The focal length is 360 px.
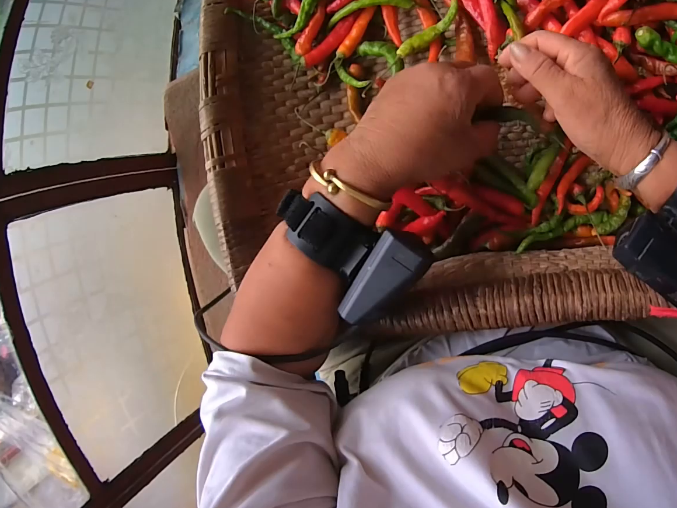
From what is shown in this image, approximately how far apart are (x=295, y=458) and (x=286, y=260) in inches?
4.81

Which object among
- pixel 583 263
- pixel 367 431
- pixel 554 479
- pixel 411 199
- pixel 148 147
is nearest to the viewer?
pixel 554 479

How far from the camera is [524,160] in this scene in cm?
28.5

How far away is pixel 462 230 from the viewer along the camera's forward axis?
1.030ft

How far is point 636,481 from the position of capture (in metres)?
0.106

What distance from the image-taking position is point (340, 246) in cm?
23.0

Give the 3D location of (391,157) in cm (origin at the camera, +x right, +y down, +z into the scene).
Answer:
(3.0, -5.8, 20.7)

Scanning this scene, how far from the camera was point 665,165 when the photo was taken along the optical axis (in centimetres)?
13.6

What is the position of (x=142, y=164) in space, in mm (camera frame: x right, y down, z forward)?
(-650, -285, 1017)

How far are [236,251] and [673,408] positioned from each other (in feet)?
1.171

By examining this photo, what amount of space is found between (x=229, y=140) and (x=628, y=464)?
38.4cm

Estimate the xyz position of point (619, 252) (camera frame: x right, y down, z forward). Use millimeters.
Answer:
(157, -3, 158)

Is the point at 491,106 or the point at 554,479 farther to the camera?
the point at 491,106

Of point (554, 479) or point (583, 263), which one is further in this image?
point (583, 263)

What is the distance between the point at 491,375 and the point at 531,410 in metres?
0.038

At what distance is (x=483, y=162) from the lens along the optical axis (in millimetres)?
291

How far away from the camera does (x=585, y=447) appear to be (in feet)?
0.459

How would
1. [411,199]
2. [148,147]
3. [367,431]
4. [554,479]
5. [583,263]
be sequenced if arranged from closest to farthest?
[554,479] < [367,431] < [583,263] < [411,199] < [148,147]

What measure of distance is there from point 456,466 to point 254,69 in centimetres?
37.3

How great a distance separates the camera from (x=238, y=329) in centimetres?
25.3

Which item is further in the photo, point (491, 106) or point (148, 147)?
point (148, 147)

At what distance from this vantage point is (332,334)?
0.247 meters

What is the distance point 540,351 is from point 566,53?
0.222 m
